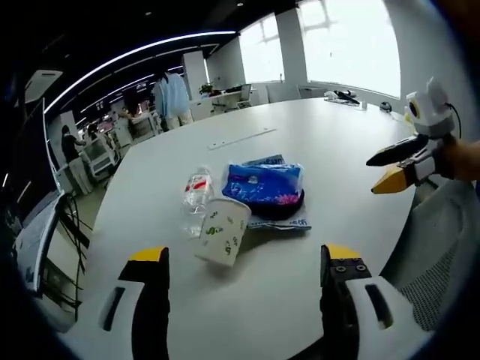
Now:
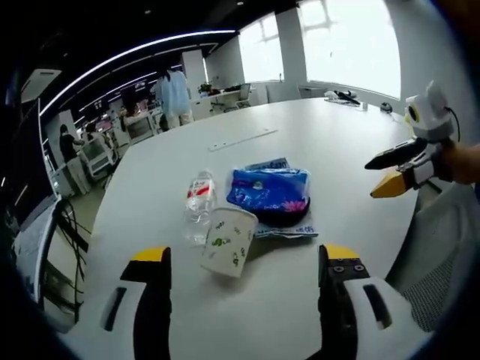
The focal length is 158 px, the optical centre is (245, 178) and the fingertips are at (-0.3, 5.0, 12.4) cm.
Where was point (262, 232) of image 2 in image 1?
[256, 223]
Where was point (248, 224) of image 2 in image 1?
[241, 214]
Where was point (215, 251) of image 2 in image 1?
[208, 240]
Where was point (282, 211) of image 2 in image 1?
[275, 203]
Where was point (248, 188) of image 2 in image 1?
[243, 183]
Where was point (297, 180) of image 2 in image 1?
[291, 174]
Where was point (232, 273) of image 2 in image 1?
[225, 261]
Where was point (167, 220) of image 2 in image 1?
[166, 214]
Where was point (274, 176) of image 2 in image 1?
[268, 171]
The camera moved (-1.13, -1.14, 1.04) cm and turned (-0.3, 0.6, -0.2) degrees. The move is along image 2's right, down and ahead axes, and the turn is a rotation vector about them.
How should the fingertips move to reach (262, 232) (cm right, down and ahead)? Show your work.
In image 1: (256, 223)
Lens distortion: small
Corrected for the turn = (256, 223) rotated by (0.3, -0.6, 0.2) degrees = (254, 222)
Parallax in y = 222 - 232 = -10 px
Pixels from centre = 222 - 178 = 44 px
Depth = (focal length · move down - pixels from centre · move ahead) / parallax = (158 · (-1.14) - 44 · 1.04) / (-10) = (-180.12 - 45.76) / (-10) = -225.88 / (-10) = 22.6 cm
Right of the camera ≈ 2.7 cm
Down from the camera ≈ 8.0 cm
From the fingertips = (right, down, depth) - fingertips = (2.7, 8.0, 22.6) - (-0.3, 5.0, 12.4) = (3.0, 3.0, 10.2) cm
Between the fingers? no
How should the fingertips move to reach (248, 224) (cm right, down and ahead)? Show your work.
In image 1: (241, 214)
Lens distortion: small
Corrected for the turn = (241, 214) rotated by (0.3, -0.6, 0.2) degrees = (239, 213)
Parallax in y = 213 - 224 = -11 px
Pixels from centre = 213 - 178 = 35 px
Depth = (focal length · move down - pixels from centre · move ahead) / parallax = (158 · (-1.14) - 35 · 1.04) / (-11) = (-180.12 - 36.4) / (-11) = -216.52 / (-11) = 19.7 cm
Right of the camera ≈ 0.5 cm
Down from the camera ≈ 5.9 cm
From the fingertips = (right, down, depth) - fingertips = (0.5, 5.9, 19.7) - (-0.3, 5.0, 12.4) = (0.8, 0.9, 7.3) cm
Between the fingers? no
